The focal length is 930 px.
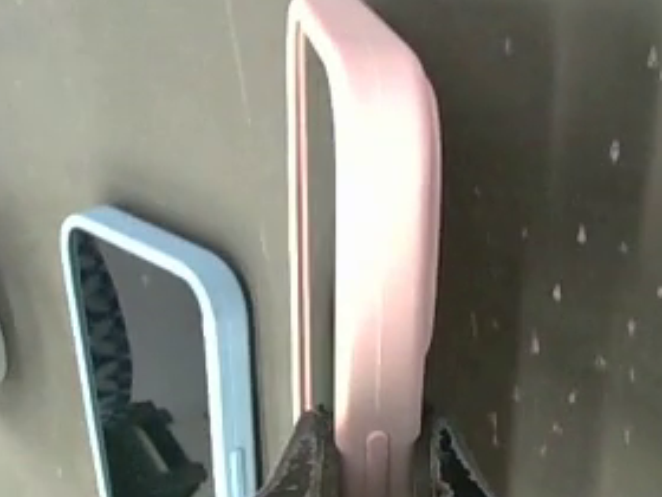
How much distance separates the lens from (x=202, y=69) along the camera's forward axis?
0.218 meters

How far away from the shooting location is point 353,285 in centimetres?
11.4

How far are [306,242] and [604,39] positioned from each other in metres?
0.086

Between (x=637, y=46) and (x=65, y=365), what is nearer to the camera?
(x=637, y=46)

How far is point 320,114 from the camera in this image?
190 millimetres

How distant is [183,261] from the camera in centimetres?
22.5

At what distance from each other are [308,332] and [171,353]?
4.9 cm

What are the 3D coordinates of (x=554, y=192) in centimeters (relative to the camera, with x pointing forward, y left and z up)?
(14.8, -3.6, 0.9)

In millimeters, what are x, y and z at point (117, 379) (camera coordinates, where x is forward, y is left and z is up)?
(272, 61, -38)

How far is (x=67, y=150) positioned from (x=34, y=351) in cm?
10.1

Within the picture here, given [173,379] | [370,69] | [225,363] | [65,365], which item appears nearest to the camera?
[370,69]

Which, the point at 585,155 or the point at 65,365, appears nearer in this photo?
the point at 585,155

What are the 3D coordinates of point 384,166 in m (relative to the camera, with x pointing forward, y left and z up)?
(0.109, -0.006, 0.009)

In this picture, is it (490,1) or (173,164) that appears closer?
(490,1)

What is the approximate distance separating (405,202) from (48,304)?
0.803 feet

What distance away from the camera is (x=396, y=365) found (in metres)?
0.117

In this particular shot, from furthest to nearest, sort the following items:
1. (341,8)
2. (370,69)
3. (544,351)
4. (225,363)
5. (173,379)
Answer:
(173,379) > (225,363) > (544,351) > (341,8) > (370,69)

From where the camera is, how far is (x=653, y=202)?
135 mm

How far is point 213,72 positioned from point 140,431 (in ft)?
0.369

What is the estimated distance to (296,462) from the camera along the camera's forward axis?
4.59 inches

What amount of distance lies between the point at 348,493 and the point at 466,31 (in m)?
0.078

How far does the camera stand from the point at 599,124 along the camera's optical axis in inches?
5.46

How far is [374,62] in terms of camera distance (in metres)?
0.112
